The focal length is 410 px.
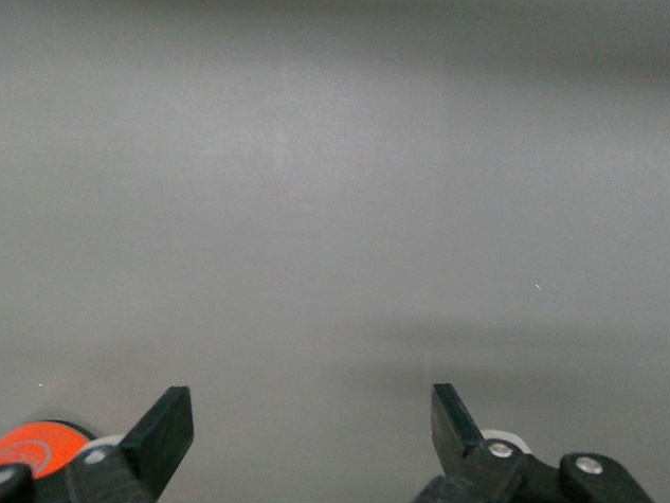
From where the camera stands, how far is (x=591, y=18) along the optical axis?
505 mm

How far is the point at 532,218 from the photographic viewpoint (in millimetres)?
530

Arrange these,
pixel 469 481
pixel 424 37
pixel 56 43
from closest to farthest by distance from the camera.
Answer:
pixel 469 481, pixel 424 37, pixel 56 43

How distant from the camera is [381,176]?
0.540 m

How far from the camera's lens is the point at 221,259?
0.566 m

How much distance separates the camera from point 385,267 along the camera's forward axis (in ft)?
1.804

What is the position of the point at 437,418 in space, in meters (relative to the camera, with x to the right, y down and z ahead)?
(0.036, 0.059, 0.143)

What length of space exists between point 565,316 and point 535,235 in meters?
0.116

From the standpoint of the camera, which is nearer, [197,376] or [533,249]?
[533,249]

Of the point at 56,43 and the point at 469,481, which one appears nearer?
the point at 469,481

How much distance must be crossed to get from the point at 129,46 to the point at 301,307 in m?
0.420

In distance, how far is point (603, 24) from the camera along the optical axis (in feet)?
1.656

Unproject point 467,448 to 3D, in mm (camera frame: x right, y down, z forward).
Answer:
(37, 55, 112)

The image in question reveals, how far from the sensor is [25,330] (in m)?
0.597

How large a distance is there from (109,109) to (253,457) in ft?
1.731

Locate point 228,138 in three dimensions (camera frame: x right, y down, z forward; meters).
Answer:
(-0.143, -0.151, 0.551)

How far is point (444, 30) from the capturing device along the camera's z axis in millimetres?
519

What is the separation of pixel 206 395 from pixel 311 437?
0.530 feet

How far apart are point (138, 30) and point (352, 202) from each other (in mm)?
367

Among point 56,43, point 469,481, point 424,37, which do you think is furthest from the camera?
point 56,43

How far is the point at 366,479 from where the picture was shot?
1.894 ft

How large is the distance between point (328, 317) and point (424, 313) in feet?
0.428
